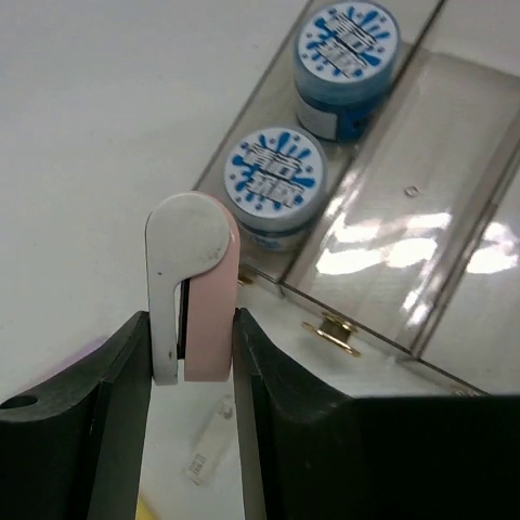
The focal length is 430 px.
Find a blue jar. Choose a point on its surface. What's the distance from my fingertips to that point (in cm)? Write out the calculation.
Where the fingertips would meet: at (194, 318), depth: about 14.9 cm
Blue jar: at (348, 46), depth: about 26.3 cm
Forward = object depth - fingertip depth = 26.3 - 14.9 = 11.4 cm
Right of the fingertips: about 9.1 cm
Down from the fingertips: about -15.4 cm
Straight-line distance = sqrt(forward^2 + right^2 + down^2) = sqrt(11.4^2 + 9.1^2 + (-15.4)^2) = 21.2 cm
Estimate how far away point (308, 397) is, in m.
0.07
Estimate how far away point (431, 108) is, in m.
0.32
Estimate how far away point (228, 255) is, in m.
0.14
